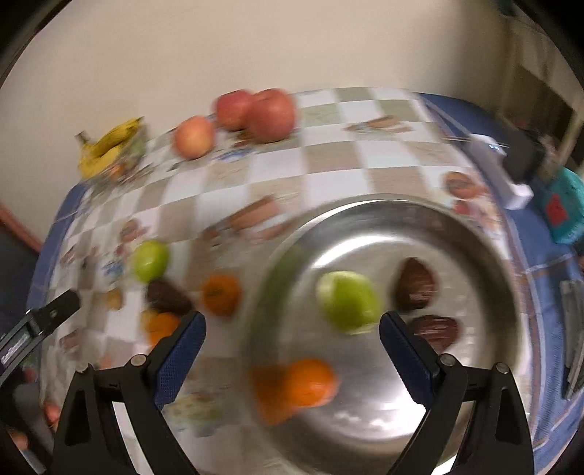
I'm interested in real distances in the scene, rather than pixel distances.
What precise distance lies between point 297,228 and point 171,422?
22.2 centimetres

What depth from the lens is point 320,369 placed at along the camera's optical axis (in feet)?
0.436

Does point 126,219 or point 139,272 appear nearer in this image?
point 139,272

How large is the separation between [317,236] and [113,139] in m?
0.447

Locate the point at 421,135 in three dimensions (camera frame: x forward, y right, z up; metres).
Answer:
(0.252, 0.188, 0.167)

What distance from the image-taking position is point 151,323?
166 millimetres

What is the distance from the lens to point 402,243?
0.185 m

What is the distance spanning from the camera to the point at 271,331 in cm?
16.6

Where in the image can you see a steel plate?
(474, 238)

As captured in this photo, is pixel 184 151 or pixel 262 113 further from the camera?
pixel 184 151

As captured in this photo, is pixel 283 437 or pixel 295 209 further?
pixel 295 209

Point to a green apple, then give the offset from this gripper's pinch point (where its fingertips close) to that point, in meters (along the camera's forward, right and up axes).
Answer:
(347,301), offset (0.015, 0.037, 0.003)

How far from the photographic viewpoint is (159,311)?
185 mm

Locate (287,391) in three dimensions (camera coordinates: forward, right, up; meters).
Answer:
(0.131, -0.002, -0.095)

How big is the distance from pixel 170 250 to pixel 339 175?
210mm

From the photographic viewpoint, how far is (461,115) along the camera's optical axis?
0.879 ft

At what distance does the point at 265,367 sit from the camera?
0.491 ft

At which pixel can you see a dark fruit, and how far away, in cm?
(168, 298), 18.4 cm

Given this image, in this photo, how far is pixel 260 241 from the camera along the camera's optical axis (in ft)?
0.708

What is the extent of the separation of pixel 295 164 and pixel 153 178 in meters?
0.251
